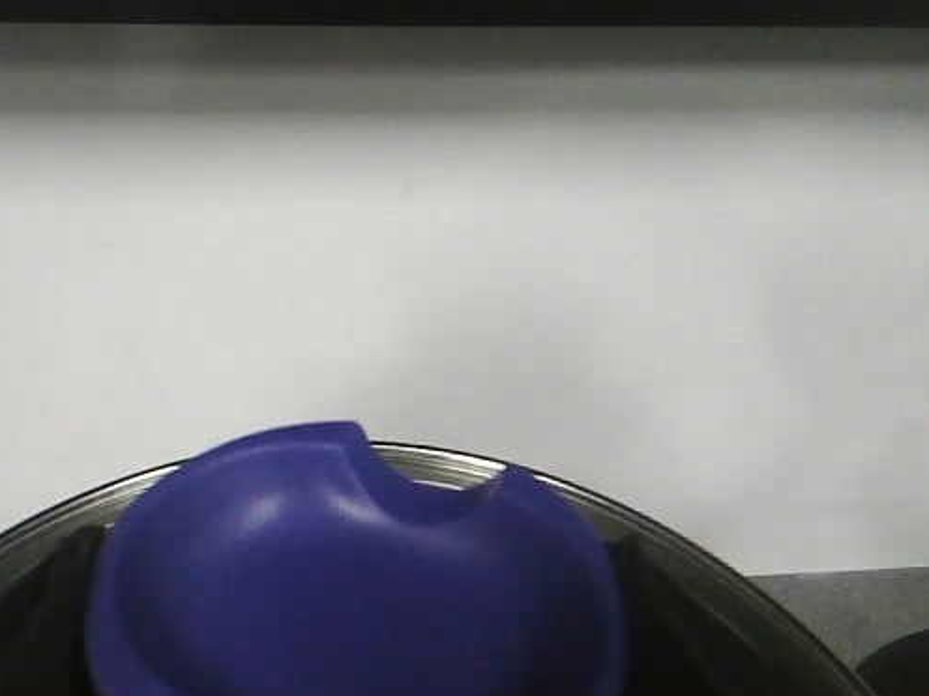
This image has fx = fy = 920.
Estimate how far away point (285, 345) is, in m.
0.422
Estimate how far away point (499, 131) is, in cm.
38.5
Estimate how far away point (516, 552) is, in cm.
11.2
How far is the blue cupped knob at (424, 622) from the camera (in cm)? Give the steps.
True size ≈ 5.6 cm
Edges: (88, 622), (622, 622)
Size in pixels = 622 - 88 = 534 px
Distance = focal length * true size / size in pixels = 920 * 5.6 / 534 = 9.6 cm
